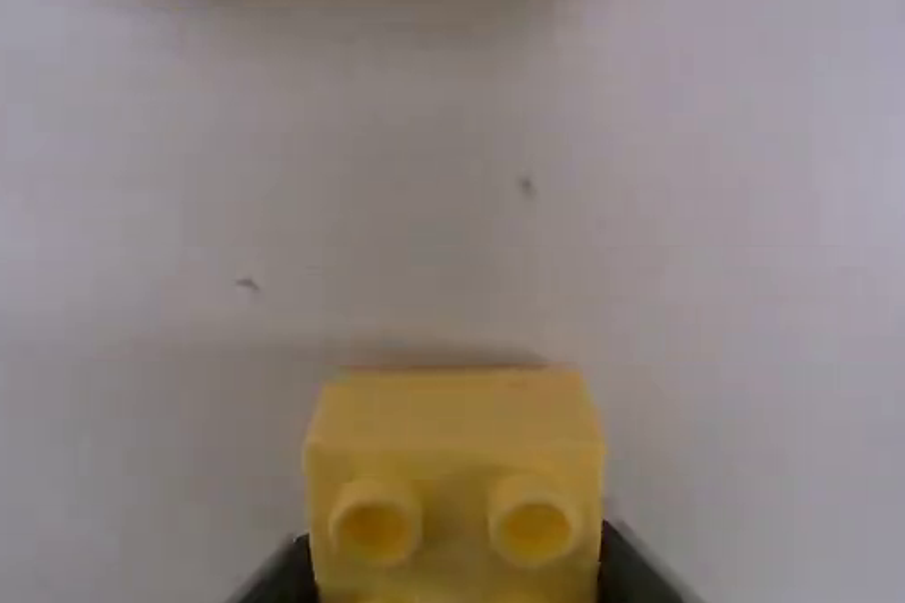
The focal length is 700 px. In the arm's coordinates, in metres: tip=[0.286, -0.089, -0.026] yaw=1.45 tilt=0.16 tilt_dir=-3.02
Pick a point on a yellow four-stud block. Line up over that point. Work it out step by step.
Yellow four-stud block: at (455, 485)
Going straight down, the gripper lands at: (455, 564)
Error right in the image: about 0.000 m
Error up in the image: about 0.021 m
Image right, in the arm's axes = (cos(yaw), sin(yaw)) = (cos(1.45), sin(1.45)) = (0.121, 0.993)
Image up, in the arm's axes = (-sin(yaw), cos(yaw)) = (-0.993, 0.121)
Move = error right * image right + error up * image up = 0.000 * (0.121, 0.993) + 0.021 * (-0.993, 0.121) = (-0.021, 0.003) m
New position = tip + move = (0.286, -0.089) + (-0.021, 0.003) = (0.265, -0.086) m
Distance to move = sqrt((-0.021)^2 + 0.003^2) = 0.021 m
Already lined up (within 0.02 m)? 0.021 >= 0.02, so no
